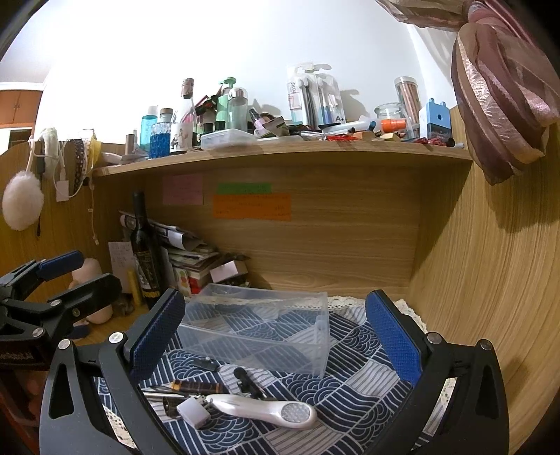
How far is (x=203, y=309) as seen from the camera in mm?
421

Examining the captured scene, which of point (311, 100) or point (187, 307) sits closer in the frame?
point (187, 307)

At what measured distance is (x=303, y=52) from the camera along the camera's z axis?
42.1 centimetres

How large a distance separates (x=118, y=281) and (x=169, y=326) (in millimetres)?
54

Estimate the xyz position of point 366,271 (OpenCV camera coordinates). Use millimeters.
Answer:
(225, 96, 493)

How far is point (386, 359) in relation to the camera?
289 millimetres

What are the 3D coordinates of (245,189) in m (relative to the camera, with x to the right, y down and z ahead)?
(-0.074, -0.106, 0.524)

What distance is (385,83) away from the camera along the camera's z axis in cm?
39.3

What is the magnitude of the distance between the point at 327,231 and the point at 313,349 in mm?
292

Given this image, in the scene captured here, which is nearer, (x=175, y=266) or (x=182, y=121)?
(x=182, y=121)

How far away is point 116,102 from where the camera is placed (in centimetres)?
58.6

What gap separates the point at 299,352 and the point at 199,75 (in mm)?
732

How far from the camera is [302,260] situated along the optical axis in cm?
52.8

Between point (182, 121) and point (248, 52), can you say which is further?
point (248, 52)

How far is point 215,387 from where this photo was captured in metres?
0.249

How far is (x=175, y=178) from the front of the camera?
563 mm

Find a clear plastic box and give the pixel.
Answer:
(259,334)

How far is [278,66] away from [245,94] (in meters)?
0.186
